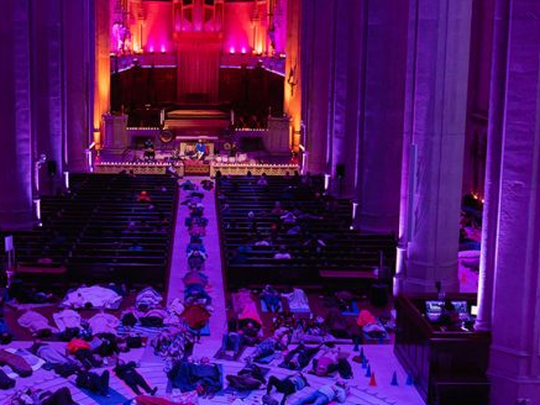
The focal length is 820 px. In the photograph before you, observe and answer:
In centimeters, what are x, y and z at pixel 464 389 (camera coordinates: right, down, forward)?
(310, 301, 1364)

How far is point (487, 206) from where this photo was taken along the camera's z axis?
14.0m

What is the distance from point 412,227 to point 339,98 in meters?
10.8

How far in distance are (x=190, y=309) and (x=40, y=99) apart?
14.3m

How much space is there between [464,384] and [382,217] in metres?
10.7

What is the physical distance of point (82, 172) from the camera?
110 ft

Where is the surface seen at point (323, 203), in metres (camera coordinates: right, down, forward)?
(1.74, 0.01, 27.42)

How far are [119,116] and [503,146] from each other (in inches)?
1123

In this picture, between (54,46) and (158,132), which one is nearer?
(54,46)

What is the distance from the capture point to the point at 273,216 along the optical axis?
83.9 feet

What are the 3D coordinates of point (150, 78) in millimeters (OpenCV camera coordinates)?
(-8180, -8471, 54799)

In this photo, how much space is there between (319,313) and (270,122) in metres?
24.4

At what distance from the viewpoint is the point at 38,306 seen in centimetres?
1815

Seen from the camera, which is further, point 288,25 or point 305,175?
point 288,25

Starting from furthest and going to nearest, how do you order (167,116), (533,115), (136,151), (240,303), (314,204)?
(167,116) → (136,151) → (314,204) → (240,303) → (533,115)

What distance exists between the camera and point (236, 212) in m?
26.1

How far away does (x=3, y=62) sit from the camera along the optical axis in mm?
22962

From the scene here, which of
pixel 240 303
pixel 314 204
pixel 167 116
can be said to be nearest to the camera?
pixel 240 303

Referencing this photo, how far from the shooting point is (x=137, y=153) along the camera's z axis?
40.1 m

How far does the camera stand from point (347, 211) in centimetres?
2657

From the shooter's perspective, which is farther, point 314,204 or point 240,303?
point 314,204

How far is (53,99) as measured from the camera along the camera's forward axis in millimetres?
28811

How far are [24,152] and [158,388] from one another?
37.6ft
